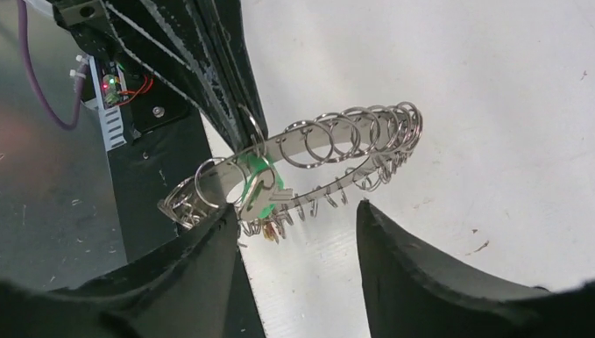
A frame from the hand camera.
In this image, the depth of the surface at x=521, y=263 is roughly 36.0cm.
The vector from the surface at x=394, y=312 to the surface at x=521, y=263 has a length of 33.4cm.
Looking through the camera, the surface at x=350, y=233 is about 39.3cm away.
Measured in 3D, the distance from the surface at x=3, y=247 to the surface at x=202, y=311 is 49.0cm.
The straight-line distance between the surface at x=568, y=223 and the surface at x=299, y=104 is 30.0cm.
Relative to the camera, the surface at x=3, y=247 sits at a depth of 45.6cm.
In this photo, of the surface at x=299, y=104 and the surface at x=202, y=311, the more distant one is the surface at x=299, y=104.
